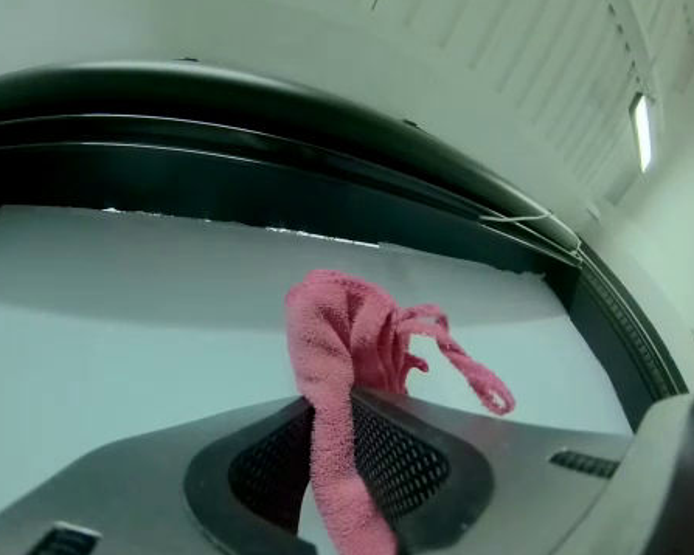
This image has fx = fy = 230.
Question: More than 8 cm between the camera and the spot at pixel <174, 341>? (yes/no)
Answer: Yes.

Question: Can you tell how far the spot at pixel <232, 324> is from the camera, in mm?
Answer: 121 mm.

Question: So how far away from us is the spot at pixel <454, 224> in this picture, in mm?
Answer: 232 mm.

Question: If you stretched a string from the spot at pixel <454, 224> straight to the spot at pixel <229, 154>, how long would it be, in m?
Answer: 0.214 m.

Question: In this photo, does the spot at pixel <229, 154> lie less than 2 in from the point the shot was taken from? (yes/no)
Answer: No.

